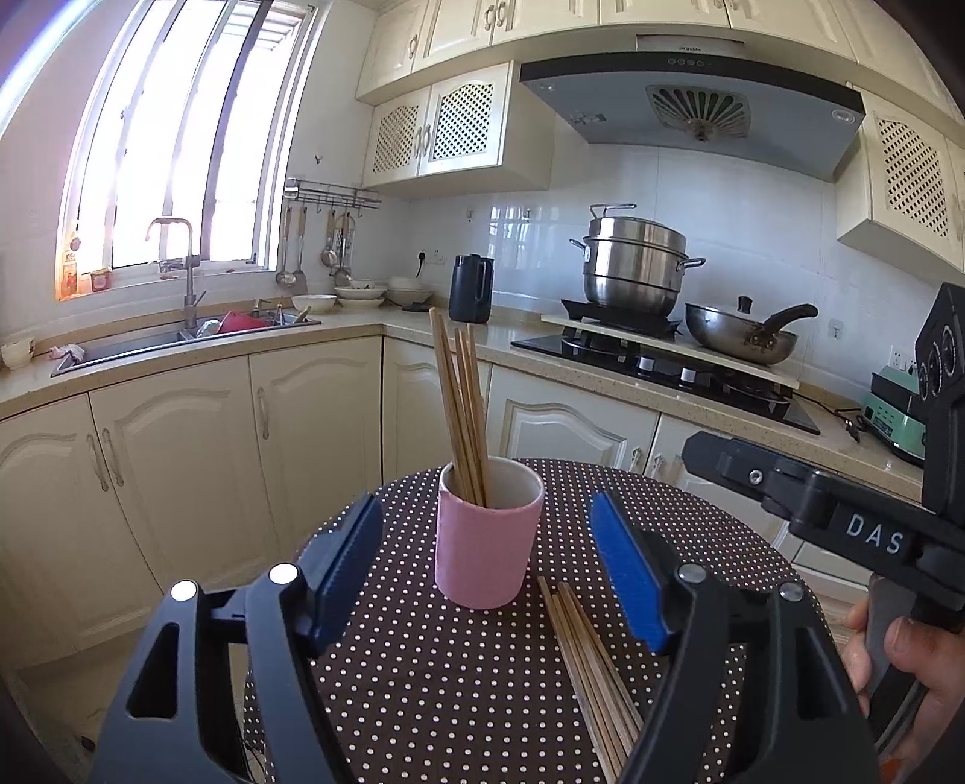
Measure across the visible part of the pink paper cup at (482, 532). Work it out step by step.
True span: about 7.6 cm
Edge pixels: (436, 529), (534, 536)
Span in pixels = sqrt((534 - 436)^2 + (536 - 529)^2) = 98 px
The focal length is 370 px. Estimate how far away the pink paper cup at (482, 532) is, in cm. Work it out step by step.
Distance = focal length * true span / span in pixels = 370 * 7.6 / 98 = 28.7 cm
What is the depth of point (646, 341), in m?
0.81
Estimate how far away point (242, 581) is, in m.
0.86
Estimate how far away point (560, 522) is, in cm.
41.4
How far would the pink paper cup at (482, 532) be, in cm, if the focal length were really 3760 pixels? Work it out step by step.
Distance = focal length * true span / span in pixels = 3760 * 7.6 / 98 = 291.6 cm
